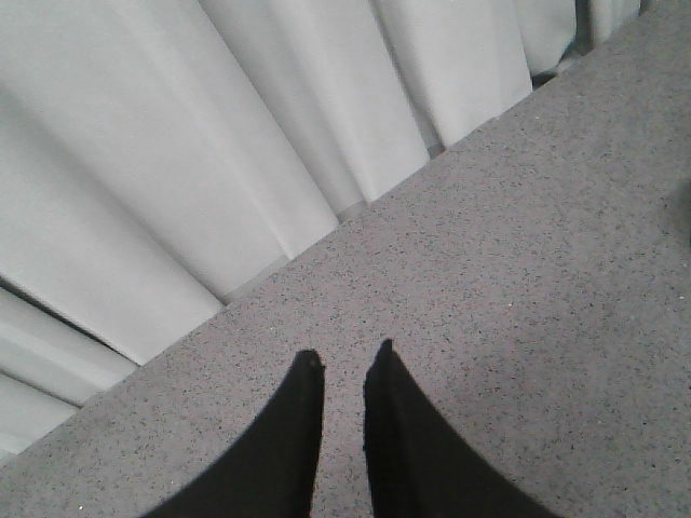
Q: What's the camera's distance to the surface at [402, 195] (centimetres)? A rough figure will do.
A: 60
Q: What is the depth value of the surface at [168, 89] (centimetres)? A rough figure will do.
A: 42
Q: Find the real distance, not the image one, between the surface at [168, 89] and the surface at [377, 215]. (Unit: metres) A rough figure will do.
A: 0.26
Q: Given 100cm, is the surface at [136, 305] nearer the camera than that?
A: Yes.
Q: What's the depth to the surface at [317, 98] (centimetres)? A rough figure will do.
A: 49
